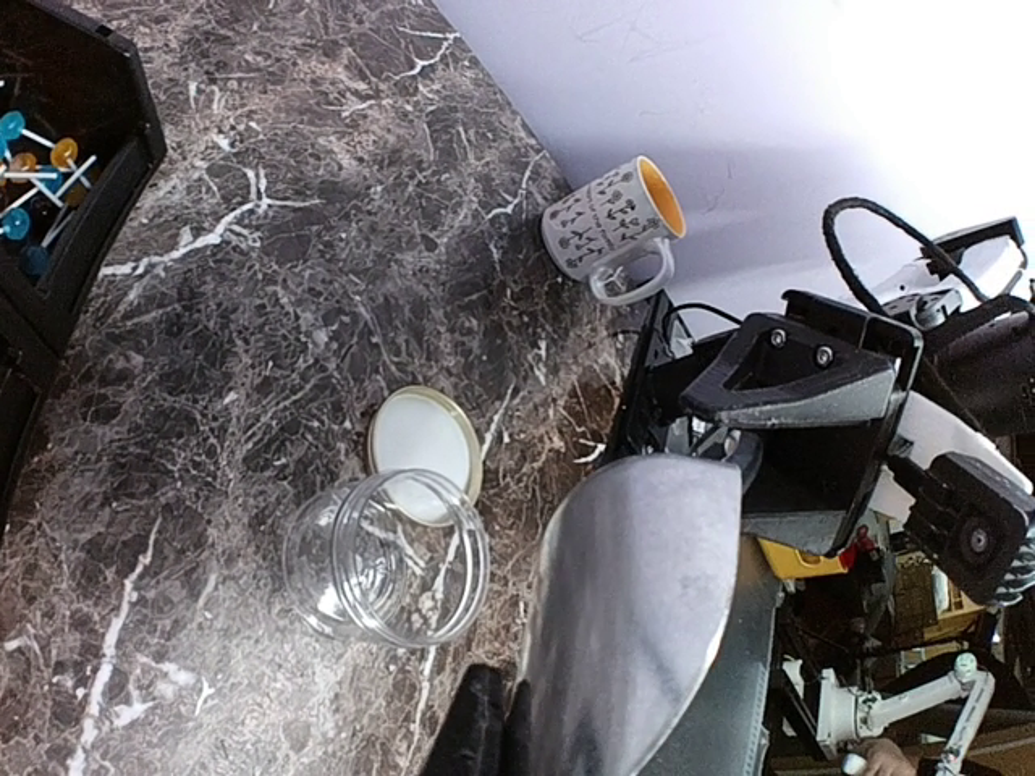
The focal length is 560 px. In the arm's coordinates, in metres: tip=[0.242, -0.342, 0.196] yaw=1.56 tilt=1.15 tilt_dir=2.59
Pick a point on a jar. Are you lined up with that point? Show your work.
Jar: pixel (385, 553)
Spot straight below the gripper: (516, 684)
Gap right in the picture: about 0.098 m, after correcting for the viewing angle (in raw pixels, the point is left of the landing spot)
Gap up in the picture: about 0.062 m
Picture right, in the arm's axes = (cos(yaw), sin(yaw)) = (cos(1.56), sin(1.56)) = (0.011, 1.000)
Picture up, in the arm's axes = (-sin(yaw), cos(yaw)) = (-1.000, 0.011)
Move = gap right * picture right + gap up * picture up = 0.098 * (0.011, 1.000) + 0.062 * (-1.000, 0.011) = (-0.061, 0.099) m
Goal = tip + move = (0.242, -0.342) + (-0.061, 0.099) = (0.181, -0.243) m
Distance to move = sqrt((-0.061)^2 + 0.099^2) = 0.116 m
Lined up (within 0.02 m)? 0.116 >= 0.02, so no
